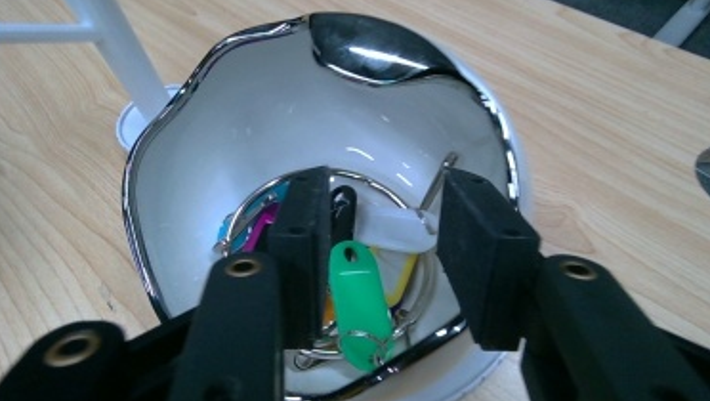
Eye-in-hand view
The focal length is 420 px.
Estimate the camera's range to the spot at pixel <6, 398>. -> From where the picture was taken, the spot at pixel <6, 398> is about 49 millimeters away.
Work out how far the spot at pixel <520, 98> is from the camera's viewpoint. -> Measured from the camera, the spot at pixel <520, 98> is 261 millimeters away.
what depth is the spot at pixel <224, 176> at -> The distance between the camera and the spot at pixel <224, 176> comes out to 179 millimeters.
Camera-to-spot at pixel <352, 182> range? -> The spot at pixel <352, 182> lies at roughly 190 millimeters from the camera.
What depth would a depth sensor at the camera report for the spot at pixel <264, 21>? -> The camera sees the spot at pixel <264, 21> at a depth of 317 millimeters.
